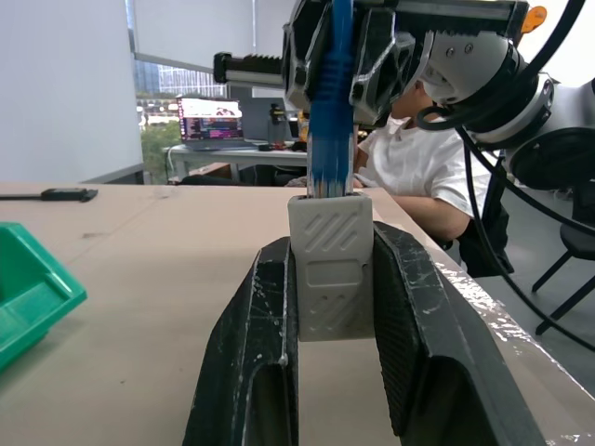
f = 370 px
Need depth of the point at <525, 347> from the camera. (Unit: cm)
roughly 22.8cm

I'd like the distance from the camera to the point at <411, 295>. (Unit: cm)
roughly 6.3cm

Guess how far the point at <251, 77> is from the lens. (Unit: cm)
roughly 15.4cm

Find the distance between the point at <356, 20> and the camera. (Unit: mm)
roughly 91mm

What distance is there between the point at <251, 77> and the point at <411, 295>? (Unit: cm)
roughly 12.4cm

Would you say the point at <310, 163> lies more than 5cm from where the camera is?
yes

